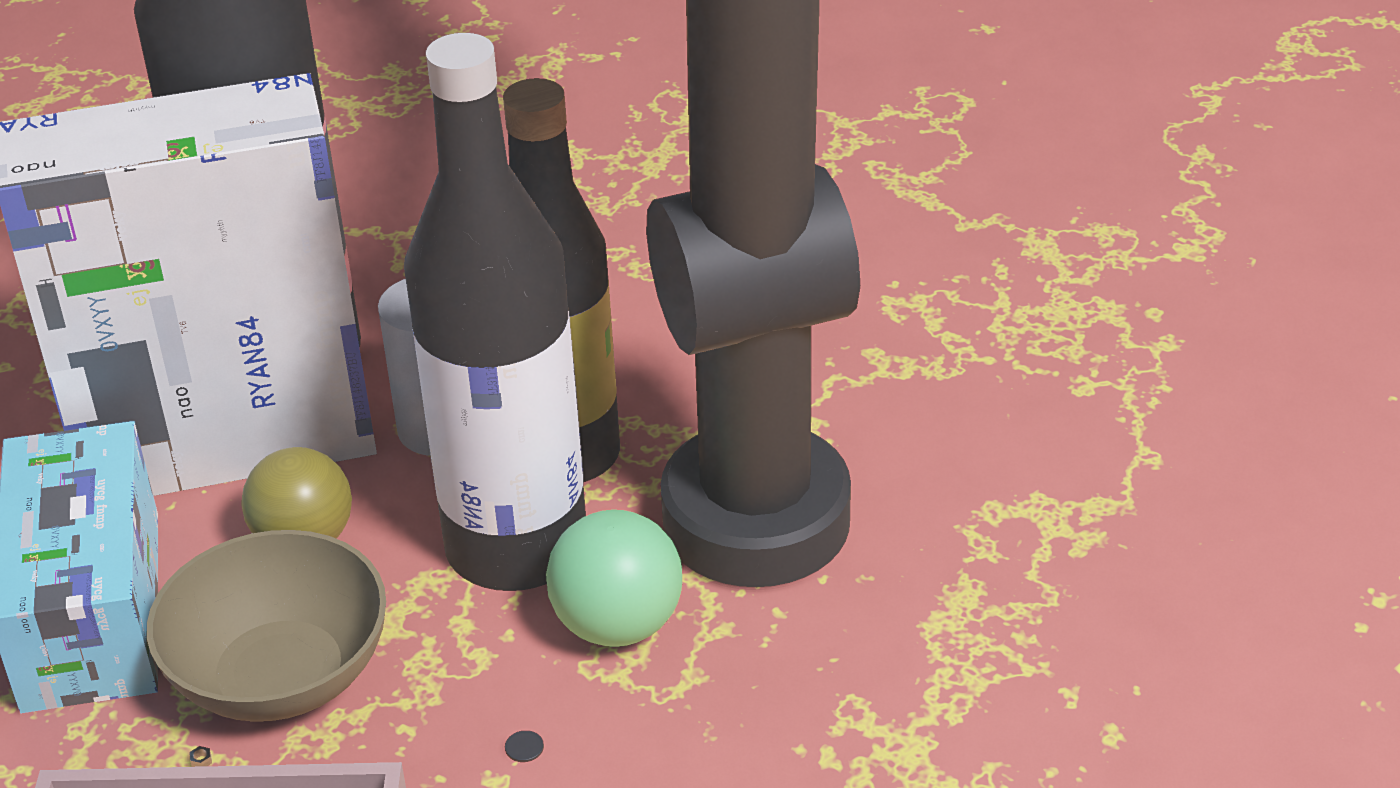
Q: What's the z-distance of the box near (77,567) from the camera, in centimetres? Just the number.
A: 108.9
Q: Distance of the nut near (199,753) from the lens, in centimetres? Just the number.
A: 108.3
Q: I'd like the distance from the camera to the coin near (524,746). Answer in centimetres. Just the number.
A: 108.0
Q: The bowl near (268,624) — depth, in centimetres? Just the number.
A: 114.4
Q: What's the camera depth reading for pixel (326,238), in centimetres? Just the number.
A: 114.8
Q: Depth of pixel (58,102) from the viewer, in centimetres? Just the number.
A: 153.1
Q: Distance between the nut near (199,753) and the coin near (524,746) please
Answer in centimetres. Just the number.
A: 15.6
